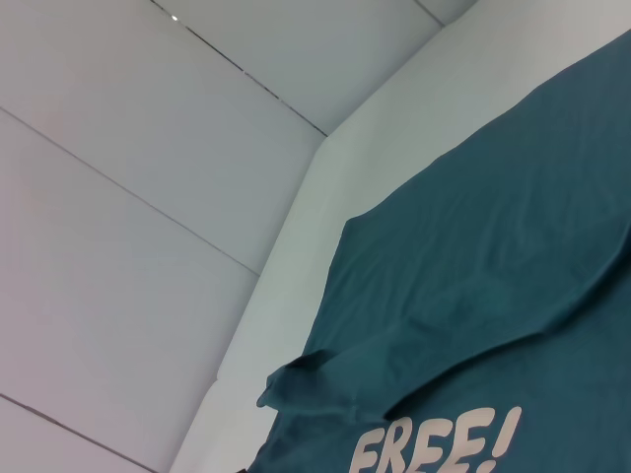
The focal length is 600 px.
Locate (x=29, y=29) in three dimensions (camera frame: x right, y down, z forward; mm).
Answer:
(-508, -365, 1048)

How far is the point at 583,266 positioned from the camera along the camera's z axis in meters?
0.40

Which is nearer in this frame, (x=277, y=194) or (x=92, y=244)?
(x=92, y=244)

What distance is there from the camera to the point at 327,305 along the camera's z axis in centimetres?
73.7

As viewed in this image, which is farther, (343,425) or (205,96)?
(205,96)

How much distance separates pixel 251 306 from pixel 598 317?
2.436ft

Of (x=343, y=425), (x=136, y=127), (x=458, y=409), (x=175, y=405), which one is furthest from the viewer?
(x=136, y=127)

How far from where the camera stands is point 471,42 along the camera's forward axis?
0.87m

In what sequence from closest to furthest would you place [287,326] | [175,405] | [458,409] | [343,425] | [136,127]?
1. [458,409]
2. [343,425]
3. [287,326]
4. [175,405]
5. [136,127]

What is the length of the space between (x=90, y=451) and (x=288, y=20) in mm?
810

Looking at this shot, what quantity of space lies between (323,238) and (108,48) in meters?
0.57

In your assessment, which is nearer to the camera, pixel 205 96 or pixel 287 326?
pixel 287 326

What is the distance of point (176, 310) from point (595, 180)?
748 mm

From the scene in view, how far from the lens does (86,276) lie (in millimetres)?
962

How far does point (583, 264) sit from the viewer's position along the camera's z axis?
401 mm

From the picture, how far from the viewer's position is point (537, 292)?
425 mm

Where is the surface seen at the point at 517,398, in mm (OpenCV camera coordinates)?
(124, 101, 381)

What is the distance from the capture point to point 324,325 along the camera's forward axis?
71.0 centimetres

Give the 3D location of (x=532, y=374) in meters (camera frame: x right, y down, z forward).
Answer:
(0.134, 0.086, 0.381)

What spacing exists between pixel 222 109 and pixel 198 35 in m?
0.16

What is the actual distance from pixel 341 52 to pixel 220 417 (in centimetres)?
70.5

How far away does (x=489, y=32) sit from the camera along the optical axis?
2.736 ft

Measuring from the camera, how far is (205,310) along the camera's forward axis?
1047 millimetres
